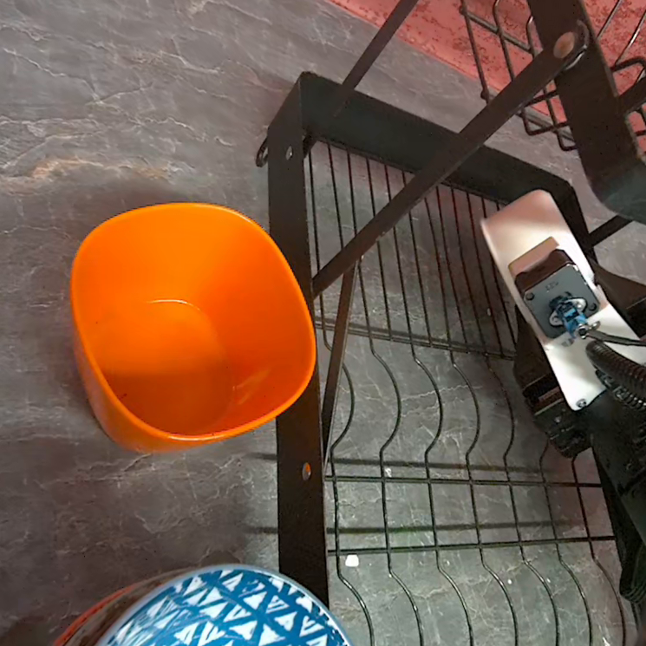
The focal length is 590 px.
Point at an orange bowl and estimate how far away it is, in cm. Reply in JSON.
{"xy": [192, 316], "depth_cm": 35.2}
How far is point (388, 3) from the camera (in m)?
0.60
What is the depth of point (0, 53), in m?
0.36
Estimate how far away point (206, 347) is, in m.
0.35
